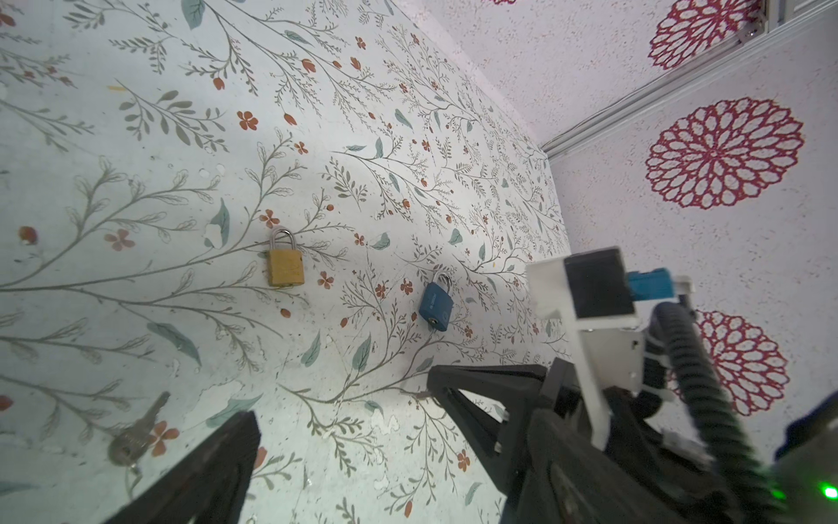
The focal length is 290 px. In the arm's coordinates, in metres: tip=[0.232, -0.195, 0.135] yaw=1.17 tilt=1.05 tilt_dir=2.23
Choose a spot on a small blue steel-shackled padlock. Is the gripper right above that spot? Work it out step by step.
Small blue steel-shackled padlock: at (437, 302)
Where the gripper would land: (256, 411)
Gap right in the image ≈ 0.162 m
Gap up in the image ≈ 0.089 m
Image right, in the arm's axes = (cos(yaw), sin(yaw)) = (cos(1.17), sin(1.17)) = (0.390, 0.921)
Image up, in the arm's axes = (-sin(yaw), cos(yaw)) = (-0.921, 0.390)
Move = gap right × image right + gap up × image up = 0.162 × (0.390, 0.921) + 0.089 × (-0.921, 0.390) = (-0.019, 0.184) m
Goal = tip + move = (0.232, -0.195) + (-0.019, 0.184) = (0.213, -0.011) m
Length of the move = √((-0.019)² + 0.184²) = 0.185 m
Lined up (within 0.02 m)? 0.185 ≥ 0.02, so no
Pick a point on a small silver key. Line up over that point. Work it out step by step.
Small silver key: at (129, 444)
Where the gripper would land: (256, 411)
Gap right in the image ≈ -0.059 m
Gap up in the image ≈ -0.011 m
Image right, in the arm's axes = (cos(yaw), sin(yaw)) = (cos(1.17), sin(1.17)) = (0.390, 0.921)
Image up, in the arm's axes = (-sin(yaw), cos(yaw)) = (-0.921, 0.390)
Move = gap right × image right + gap up × image up = -0.059 × (0.390, 0.921) + (-0.011) × (-0.921, 0.390) = (-0.013, -0.059) m
Goal = tip + move = (0.232, -0.195) + (-0.013, -0.059) = (0.219, -0.254) m
Length of the move = √((-0.013)² + (-0.059)²) = 0.060 m
Lined up before the move (within 0.02 m)? 0.060 ≥ 0.02, so no
